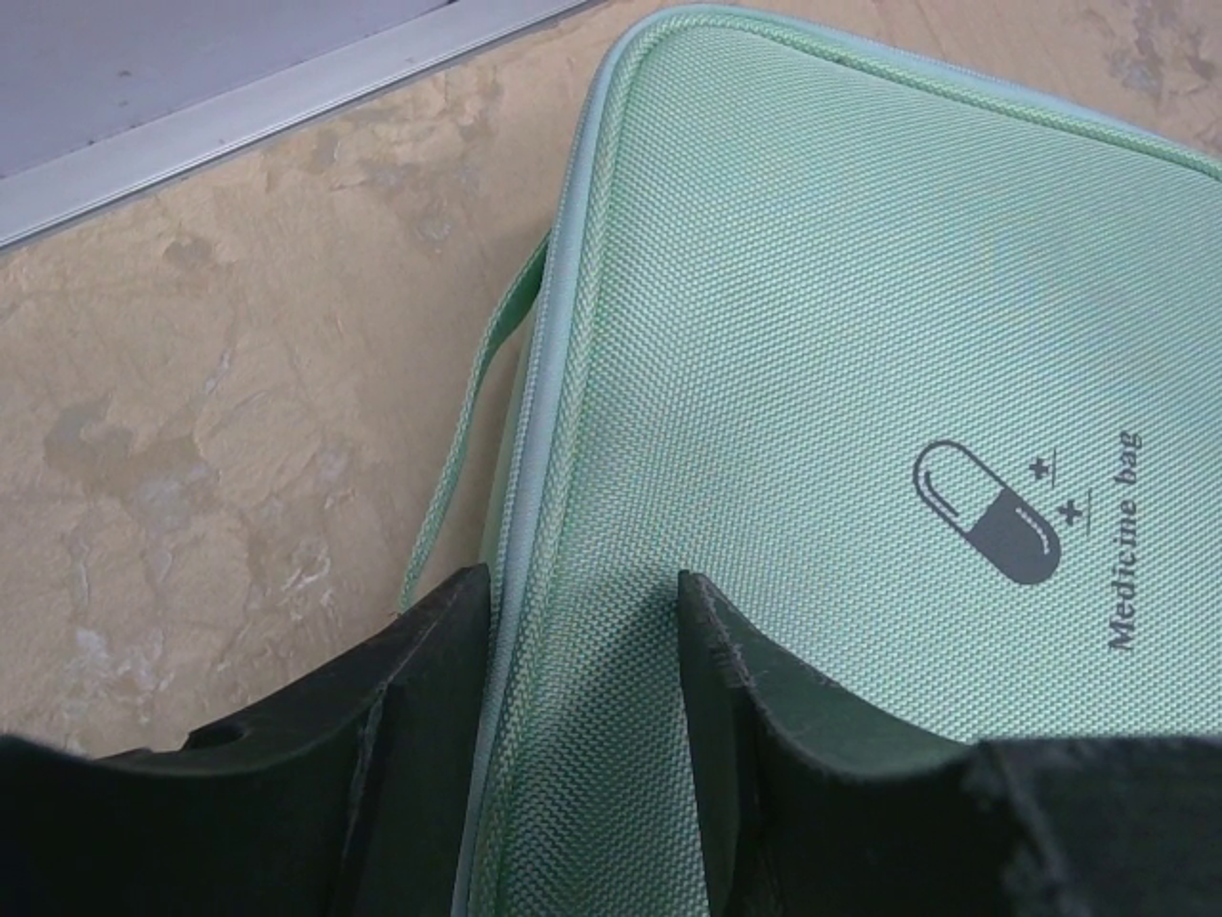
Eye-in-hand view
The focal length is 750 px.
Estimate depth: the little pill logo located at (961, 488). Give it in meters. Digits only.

0.166

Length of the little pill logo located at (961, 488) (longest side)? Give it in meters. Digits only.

0.040

